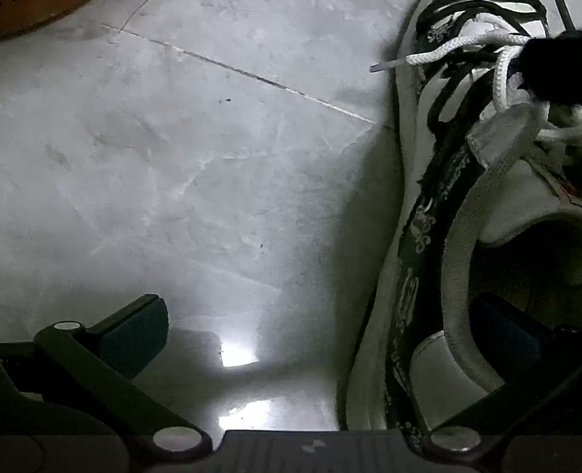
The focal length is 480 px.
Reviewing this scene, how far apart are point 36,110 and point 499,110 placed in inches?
8.09

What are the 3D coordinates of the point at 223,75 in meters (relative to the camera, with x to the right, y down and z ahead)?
(-0.036, -0.082, 0.234)

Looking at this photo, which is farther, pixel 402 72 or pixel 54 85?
pixel 402 72

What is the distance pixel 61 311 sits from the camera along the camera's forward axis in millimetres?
189

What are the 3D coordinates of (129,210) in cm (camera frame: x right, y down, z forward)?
(-7.3, -1.1, 20.7)

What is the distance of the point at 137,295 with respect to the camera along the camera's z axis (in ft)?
0.653

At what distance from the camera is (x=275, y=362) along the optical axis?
0.207 meters

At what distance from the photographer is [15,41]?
208 millimetres

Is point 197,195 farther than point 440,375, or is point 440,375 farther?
point 197,195

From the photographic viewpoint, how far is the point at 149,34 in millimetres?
229

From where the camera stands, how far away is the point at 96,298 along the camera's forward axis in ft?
0.636

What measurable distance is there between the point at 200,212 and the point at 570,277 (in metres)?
0.162

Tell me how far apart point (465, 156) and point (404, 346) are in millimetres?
64

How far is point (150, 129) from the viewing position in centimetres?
21.8

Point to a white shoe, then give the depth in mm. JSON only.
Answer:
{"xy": [452, 267], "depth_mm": 135}

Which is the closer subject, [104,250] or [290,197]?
[104,250]

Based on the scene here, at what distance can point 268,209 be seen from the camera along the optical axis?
0.223m

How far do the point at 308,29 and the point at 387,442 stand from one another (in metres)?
0.242
